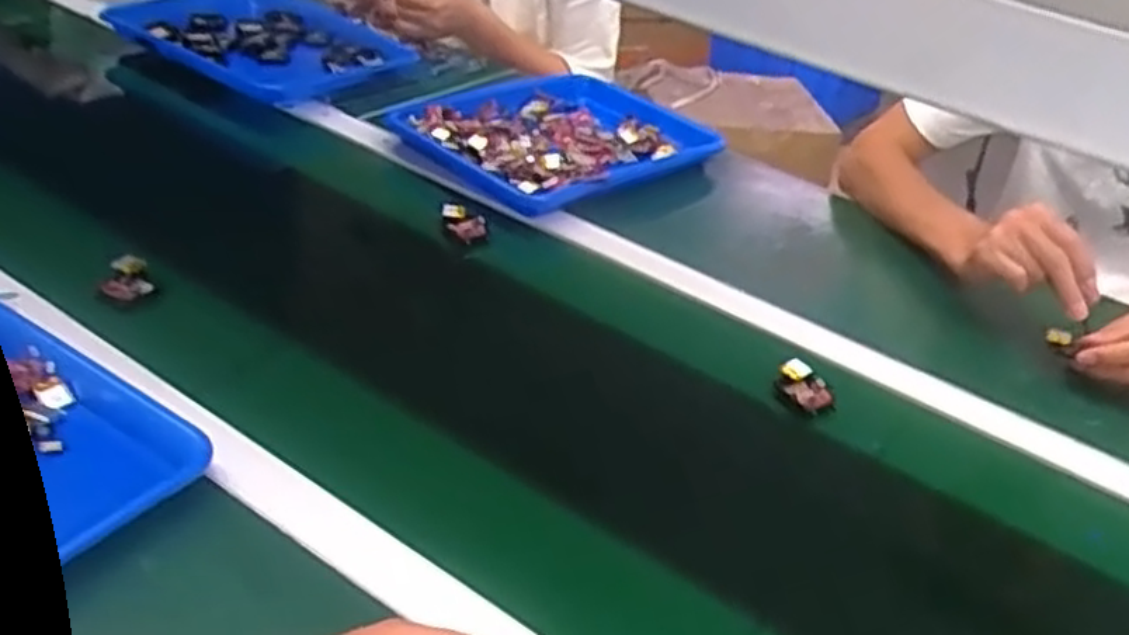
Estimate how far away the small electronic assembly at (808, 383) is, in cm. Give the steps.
Endpoints: (782, 363), (829, 410)
True size ≈ 5.4 cm
Size in pixels = sqrt((829 - 782)^2 + (410 - 363)^2) = 66 px
Focal length ≈ 1000 px
Depth = focal length * true size / size in pixels = 1000 * 5.4 / 66 = 81.8 cm
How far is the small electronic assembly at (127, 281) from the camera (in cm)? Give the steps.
Endpoints: (98, 287), (156, 287)
True size ≈ 4.6 cm
Size in pixels = 156 - 98 = 58 px
Depth = focal length * true size / size in pixels = 1000 * 4.6 / 58 = 79.3 cm
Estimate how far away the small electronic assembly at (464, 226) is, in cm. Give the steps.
Endpoints: (440, 212), (487, 237)
True size ≈ 5.3 cm
Size in pixels = sqrt((487 - 440)^2 + (237 - 212)^2) = 53 px
Depth = focal length * true size / size in pixels = 1000 * 5.3 / 53 = 100.0 cm
